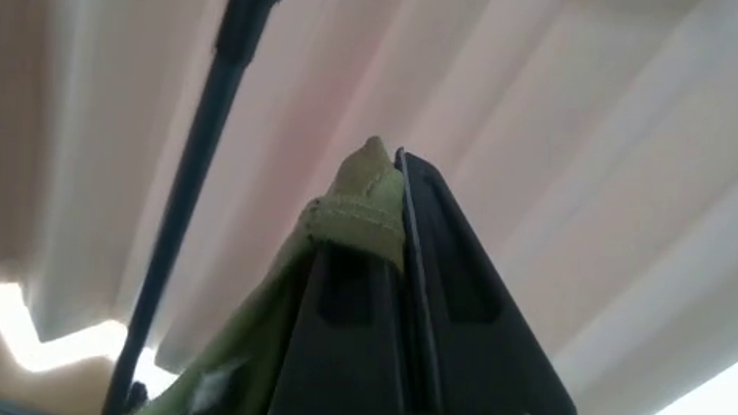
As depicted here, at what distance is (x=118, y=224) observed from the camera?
0.61 meters

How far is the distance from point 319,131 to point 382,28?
12.8 cm

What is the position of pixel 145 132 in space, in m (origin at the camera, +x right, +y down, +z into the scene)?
(-0.242, -0.081, 0.529)

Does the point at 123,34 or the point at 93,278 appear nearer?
the point at 123,34

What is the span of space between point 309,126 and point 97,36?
22.3 centimetres

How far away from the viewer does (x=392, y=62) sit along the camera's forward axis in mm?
490

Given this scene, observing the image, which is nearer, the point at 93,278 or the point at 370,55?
the point at 370,55

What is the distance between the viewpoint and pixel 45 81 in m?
0.49

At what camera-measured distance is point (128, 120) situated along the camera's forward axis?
0.52m

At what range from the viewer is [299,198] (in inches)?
23.39

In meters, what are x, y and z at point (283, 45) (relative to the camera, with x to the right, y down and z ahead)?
(-0.082, -0.156, 0.474)

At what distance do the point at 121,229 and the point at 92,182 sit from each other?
2.80 inches

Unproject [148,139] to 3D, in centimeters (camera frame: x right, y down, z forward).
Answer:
(-24.1, -7.5, 53.5)

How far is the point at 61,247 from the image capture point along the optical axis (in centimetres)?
63.8

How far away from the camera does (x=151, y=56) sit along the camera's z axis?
1.565 ft

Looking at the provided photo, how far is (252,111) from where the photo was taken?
0.52m

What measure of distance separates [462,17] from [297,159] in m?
0.23

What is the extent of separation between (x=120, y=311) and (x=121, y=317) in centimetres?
1.9

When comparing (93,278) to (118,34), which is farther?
(93,278)

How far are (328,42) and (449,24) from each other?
116 mm

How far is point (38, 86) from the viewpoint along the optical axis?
0.50m
